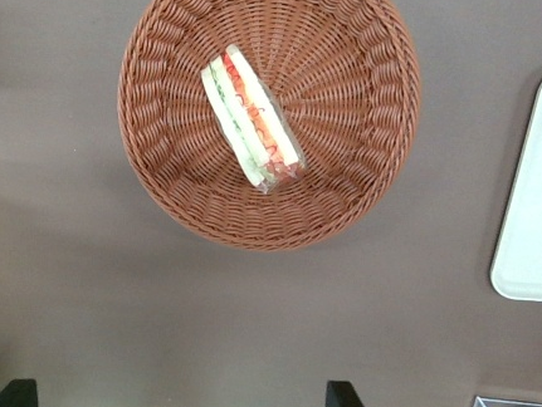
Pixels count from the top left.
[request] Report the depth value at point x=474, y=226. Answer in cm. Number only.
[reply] 58.1
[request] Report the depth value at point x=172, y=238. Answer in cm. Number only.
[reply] 58.1
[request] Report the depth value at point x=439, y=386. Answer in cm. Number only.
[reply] 64.4
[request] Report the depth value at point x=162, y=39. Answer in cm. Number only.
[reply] 48.5
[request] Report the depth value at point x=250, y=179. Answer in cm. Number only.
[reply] 42.9
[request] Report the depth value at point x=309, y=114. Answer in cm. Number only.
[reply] 52.8
